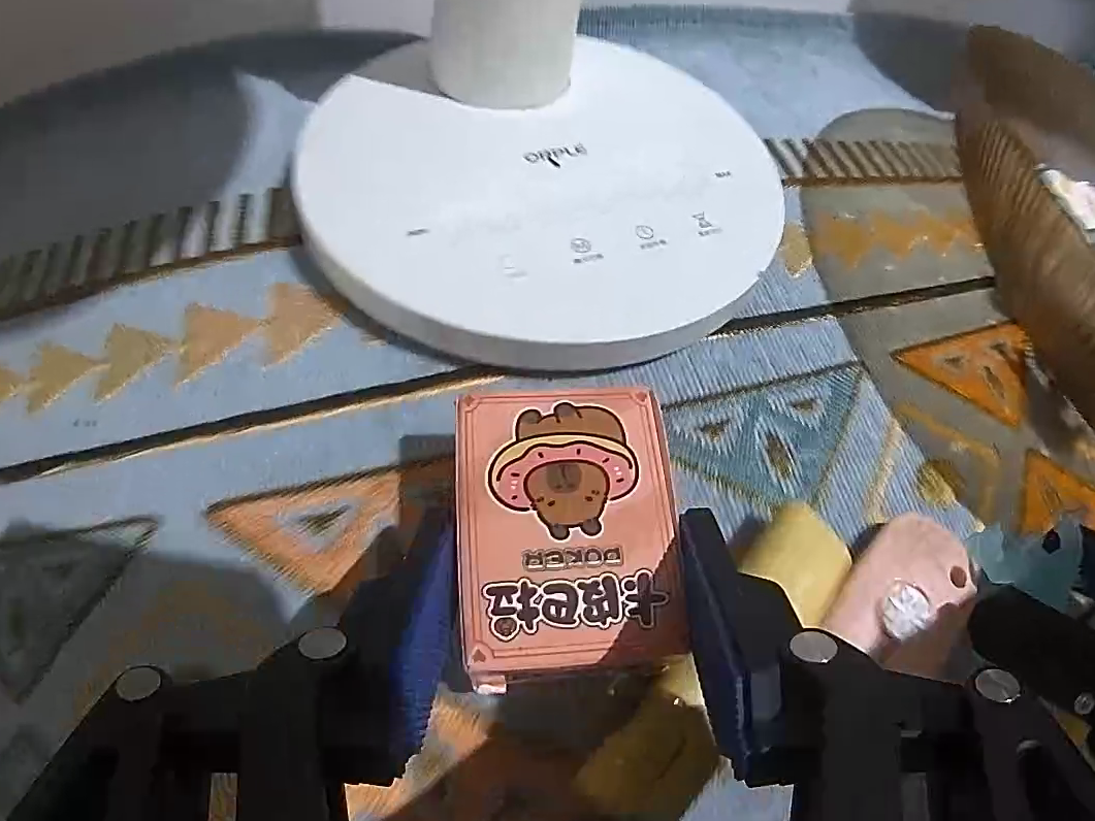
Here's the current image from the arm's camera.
width of the pink poker card box (cm)	4.0
